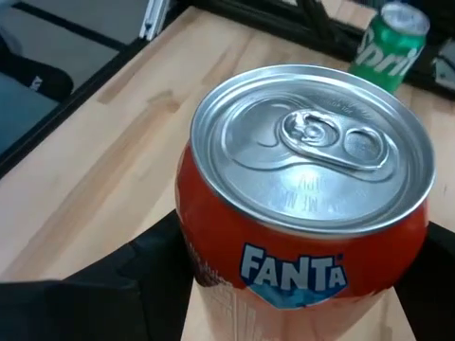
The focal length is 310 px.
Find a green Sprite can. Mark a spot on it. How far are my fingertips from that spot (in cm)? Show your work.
Where the fingertips would meet: pixel (298, 221), depth: about 10.9 cm
Green Sprite can: pixel (395, 38), depth: about 32.4 cm
Ahead = object depth - fingertip depth = 32.4 - 10.9 = 21.5 cm
Right of the fingertips: about 12.4 cm
Down from the fingertips: about -15.6 cm
Distance = sqrt(ahead^2 + right^2 + down^2) = sqrt(21.5^2 + 12.4^2 + (-15.6)^2) = 29.3 cm
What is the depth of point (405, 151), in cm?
7.4
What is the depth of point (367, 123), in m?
0.08
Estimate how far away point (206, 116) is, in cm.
7.4
